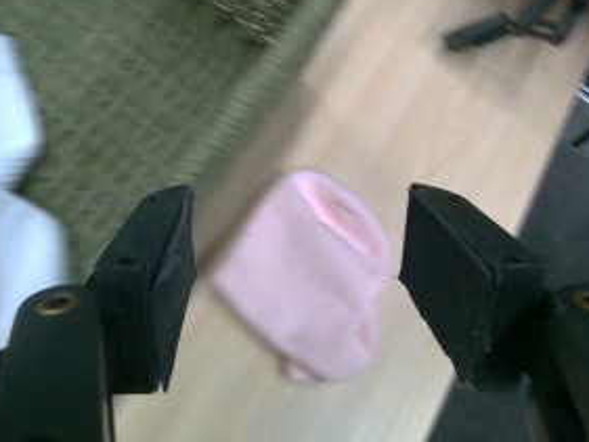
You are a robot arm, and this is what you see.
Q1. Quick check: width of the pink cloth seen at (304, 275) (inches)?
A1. Edge to edge, the pink cloth seen at (304, 275) spans 3.6 in.

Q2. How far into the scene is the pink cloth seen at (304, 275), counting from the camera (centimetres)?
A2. The camera sees the pink cloth seen at (304, 275) at a depth of 25.4 cm.

